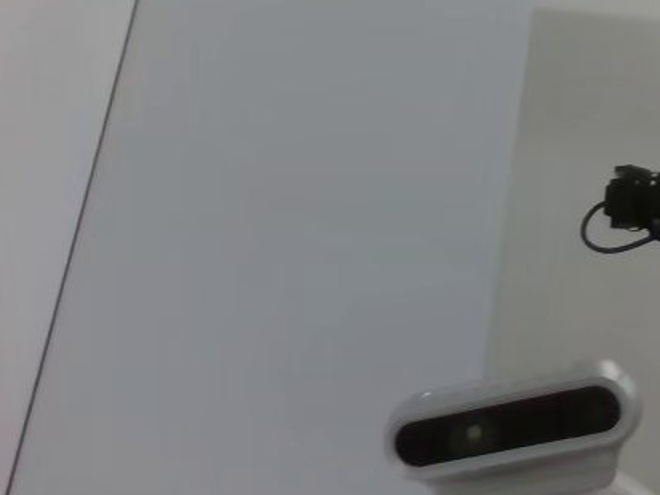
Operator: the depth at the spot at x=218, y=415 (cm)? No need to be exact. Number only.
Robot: 87
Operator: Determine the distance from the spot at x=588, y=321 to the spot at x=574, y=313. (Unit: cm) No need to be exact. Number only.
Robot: 3
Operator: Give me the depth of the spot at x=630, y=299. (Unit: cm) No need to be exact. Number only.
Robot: 186
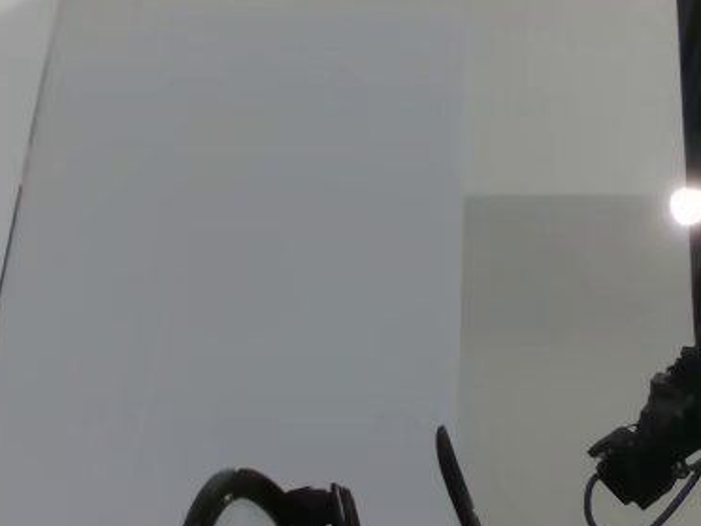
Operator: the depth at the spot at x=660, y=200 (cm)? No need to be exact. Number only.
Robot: 210
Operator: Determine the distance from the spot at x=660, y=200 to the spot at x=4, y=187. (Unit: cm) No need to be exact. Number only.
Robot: 140
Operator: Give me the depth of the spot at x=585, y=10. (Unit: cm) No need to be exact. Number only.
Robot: 233
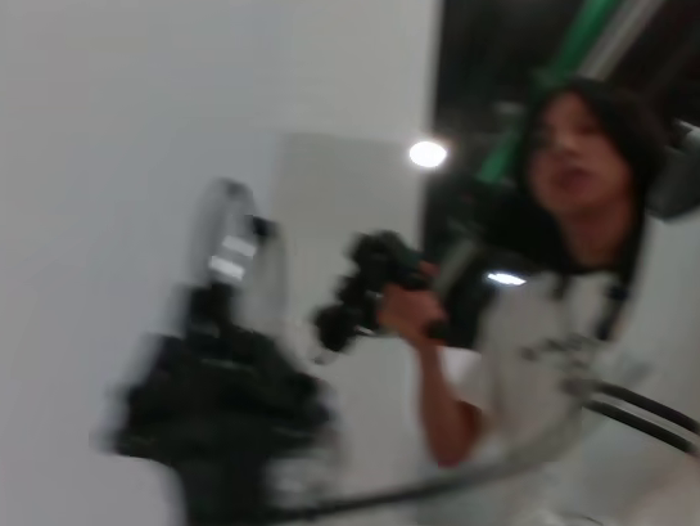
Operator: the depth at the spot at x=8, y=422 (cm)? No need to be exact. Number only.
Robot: 80
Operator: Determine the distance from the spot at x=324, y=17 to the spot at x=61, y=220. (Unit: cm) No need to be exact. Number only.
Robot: 148
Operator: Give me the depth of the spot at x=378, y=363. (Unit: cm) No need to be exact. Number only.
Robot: 165
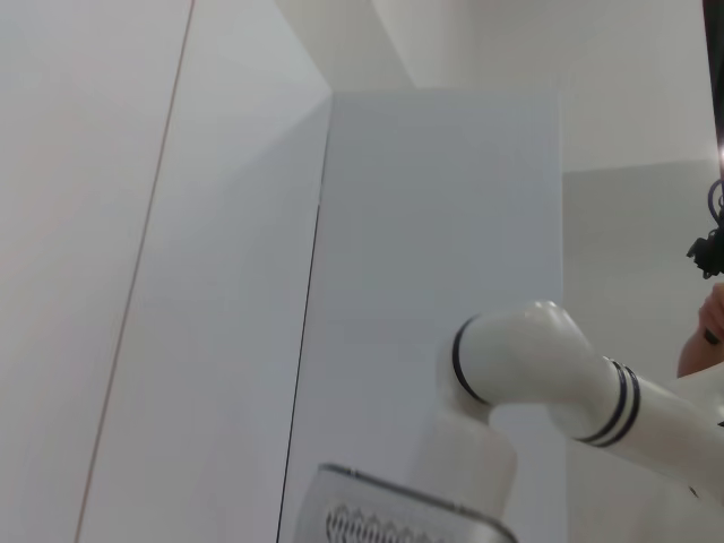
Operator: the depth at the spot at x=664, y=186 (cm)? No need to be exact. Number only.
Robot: 204
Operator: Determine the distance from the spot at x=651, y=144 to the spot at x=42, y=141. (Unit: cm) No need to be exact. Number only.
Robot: 192
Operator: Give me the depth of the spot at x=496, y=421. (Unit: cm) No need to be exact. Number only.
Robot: 98
